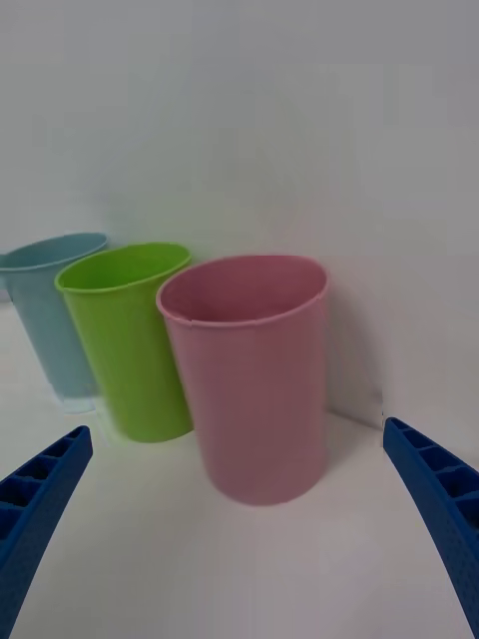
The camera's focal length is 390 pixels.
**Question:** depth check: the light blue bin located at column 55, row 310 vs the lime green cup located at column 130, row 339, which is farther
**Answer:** light blue bin

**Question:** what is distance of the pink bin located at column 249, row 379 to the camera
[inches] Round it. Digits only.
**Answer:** 13

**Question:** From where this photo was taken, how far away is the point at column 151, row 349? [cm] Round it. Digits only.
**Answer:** 45

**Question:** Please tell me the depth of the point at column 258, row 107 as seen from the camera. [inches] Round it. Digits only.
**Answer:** 15

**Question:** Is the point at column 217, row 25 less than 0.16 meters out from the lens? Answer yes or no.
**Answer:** No

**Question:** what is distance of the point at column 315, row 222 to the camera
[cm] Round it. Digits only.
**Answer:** 41

